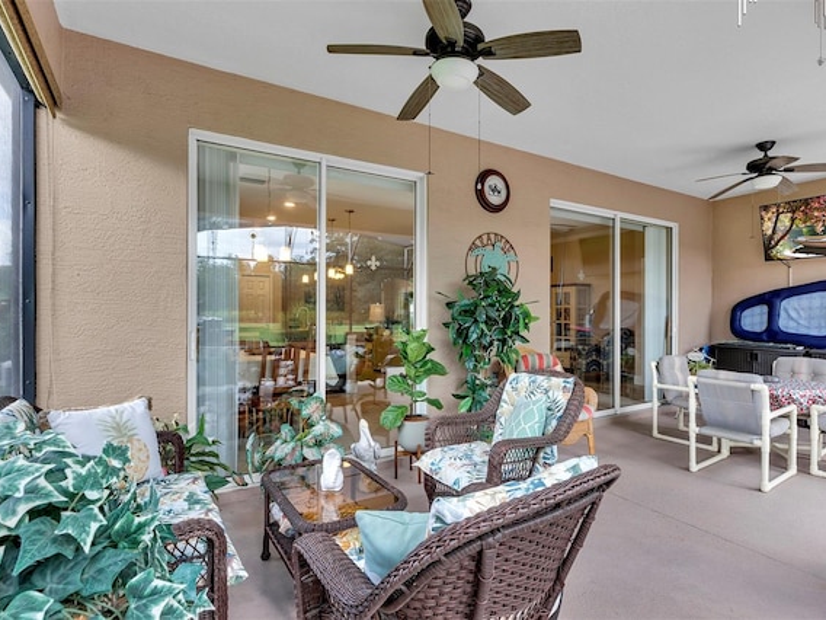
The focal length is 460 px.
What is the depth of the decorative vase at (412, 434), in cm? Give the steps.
Opposite edges: (412, 415), (412, 453)
True size ≈ 30.9 cm
Apparent size = 453 − 415 = 38 px
Depth = focal length × true size ÷ apparent size = 460 × 30.9 ÷ 38 = 374.1 cm
